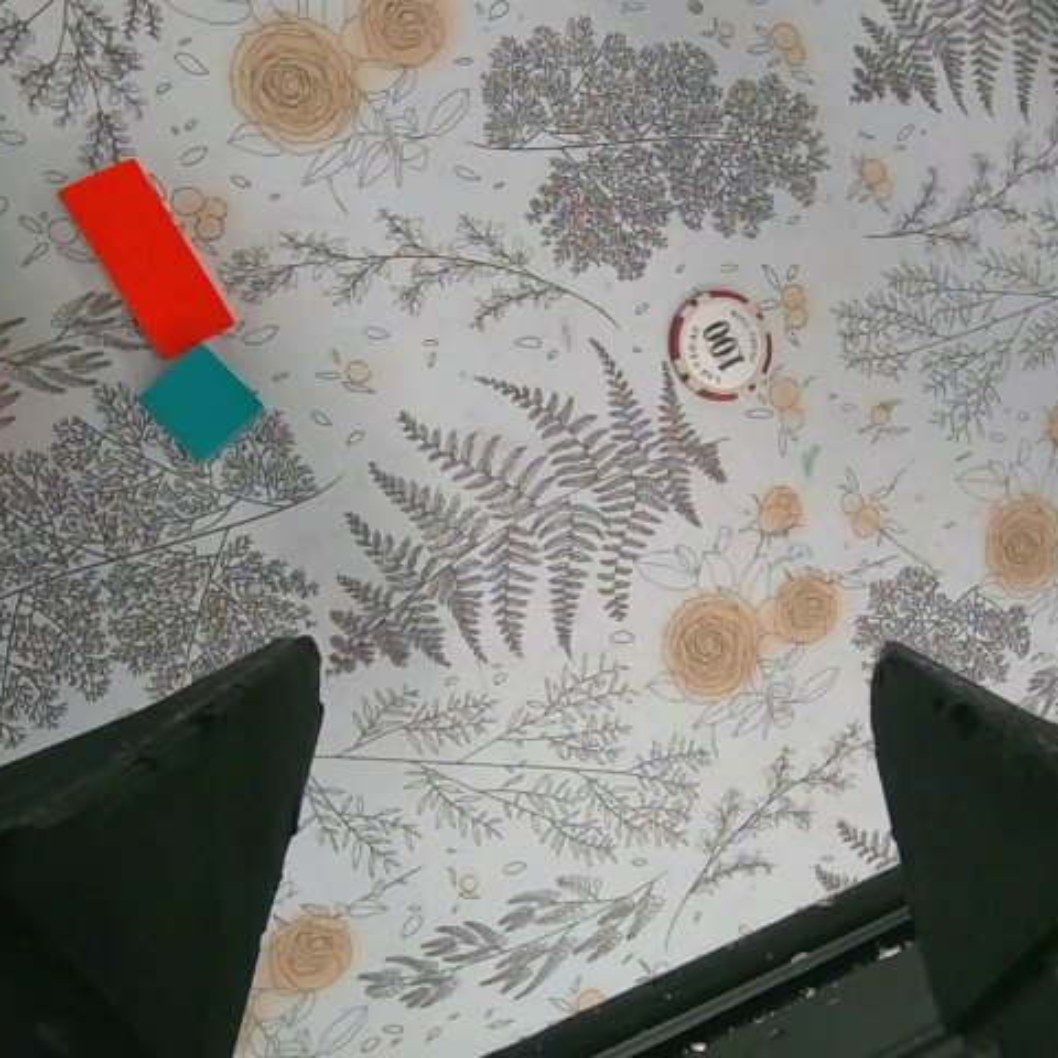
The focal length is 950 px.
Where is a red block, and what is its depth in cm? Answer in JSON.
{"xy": [113, 203], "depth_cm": 27.2}
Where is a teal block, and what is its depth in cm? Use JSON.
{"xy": [197, 402], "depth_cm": 27.4}
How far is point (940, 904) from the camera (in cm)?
11.7
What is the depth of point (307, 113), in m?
0.302
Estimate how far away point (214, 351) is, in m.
0.297
